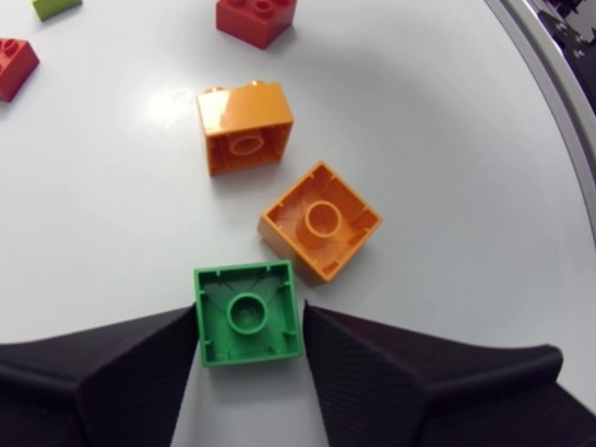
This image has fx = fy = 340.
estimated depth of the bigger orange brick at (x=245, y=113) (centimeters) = 11.4
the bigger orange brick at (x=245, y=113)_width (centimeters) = 3.1
